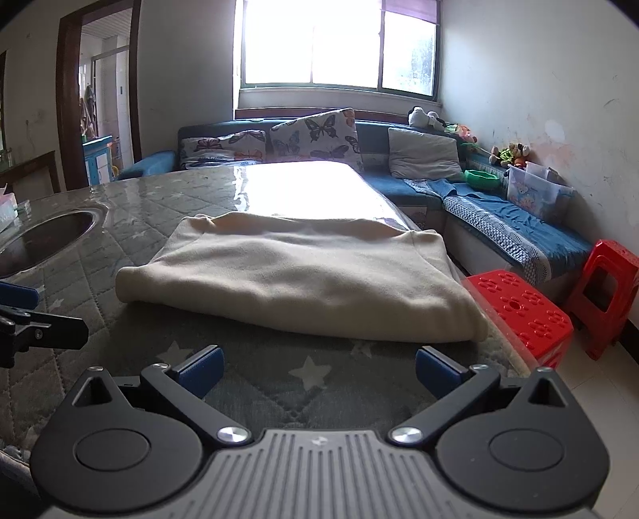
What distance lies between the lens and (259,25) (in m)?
2.030

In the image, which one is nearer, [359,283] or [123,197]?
[359,283]

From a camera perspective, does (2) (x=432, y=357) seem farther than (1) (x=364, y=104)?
No

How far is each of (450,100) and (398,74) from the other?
607mm

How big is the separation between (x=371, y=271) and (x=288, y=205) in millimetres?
230

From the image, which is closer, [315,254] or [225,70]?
[315,254]

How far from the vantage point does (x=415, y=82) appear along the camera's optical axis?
2.547 m

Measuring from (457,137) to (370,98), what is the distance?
97.6 centimetres

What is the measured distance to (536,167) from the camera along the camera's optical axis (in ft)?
4.513

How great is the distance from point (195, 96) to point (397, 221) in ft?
6.998

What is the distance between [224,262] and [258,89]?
9.026 ft

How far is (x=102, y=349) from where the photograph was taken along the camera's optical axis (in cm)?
16.3

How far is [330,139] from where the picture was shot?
1.887m

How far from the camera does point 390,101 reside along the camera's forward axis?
254.0cm

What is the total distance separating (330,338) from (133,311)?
0.504 feet

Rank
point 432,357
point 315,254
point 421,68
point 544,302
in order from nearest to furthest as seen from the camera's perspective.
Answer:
1. point 432,357
2. point 315,254
3. point 544,302
4. point 421,68

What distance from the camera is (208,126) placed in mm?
1807

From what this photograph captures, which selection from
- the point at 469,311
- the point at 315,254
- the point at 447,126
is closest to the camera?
the point at 469,311

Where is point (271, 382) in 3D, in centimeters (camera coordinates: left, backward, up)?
(2.7, -15.8, -5.9)

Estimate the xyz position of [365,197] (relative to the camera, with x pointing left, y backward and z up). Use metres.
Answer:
(-0.071, -0.449, 0.125)

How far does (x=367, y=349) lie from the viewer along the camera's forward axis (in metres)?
0.182

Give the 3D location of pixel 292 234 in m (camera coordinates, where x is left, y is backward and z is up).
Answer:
(0.025, -0.277, 0.040)

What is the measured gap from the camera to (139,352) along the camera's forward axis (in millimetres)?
165
